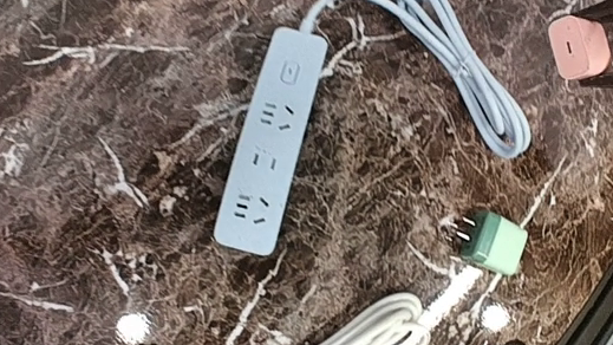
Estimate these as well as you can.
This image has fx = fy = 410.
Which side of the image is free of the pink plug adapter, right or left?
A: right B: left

B

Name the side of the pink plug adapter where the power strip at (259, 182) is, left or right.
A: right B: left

B

